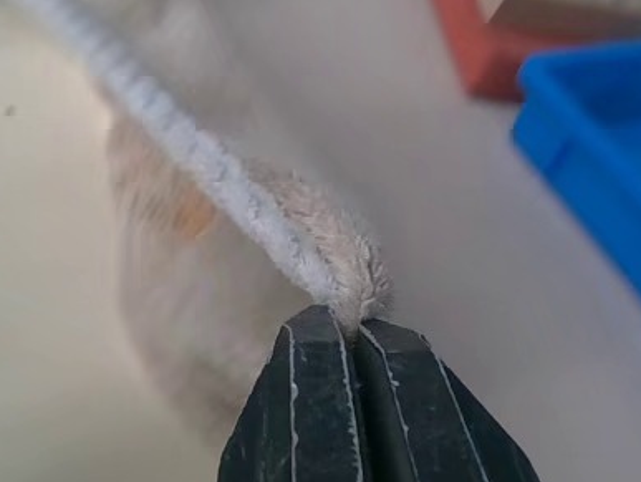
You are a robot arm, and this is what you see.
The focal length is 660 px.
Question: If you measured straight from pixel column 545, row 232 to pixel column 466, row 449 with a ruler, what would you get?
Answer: 380 millimeters

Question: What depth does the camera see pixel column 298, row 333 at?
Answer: 79 millimeters

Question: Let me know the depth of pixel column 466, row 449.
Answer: 64 millimeters

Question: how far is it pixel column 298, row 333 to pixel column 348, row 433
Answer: 18 millimeters

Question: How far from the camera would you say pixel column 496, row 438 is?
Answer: 66 millimeters

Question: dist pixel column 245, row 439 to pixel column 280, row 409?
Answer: 5 millimeters

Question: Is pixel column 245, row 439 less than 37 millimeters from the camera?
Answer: no

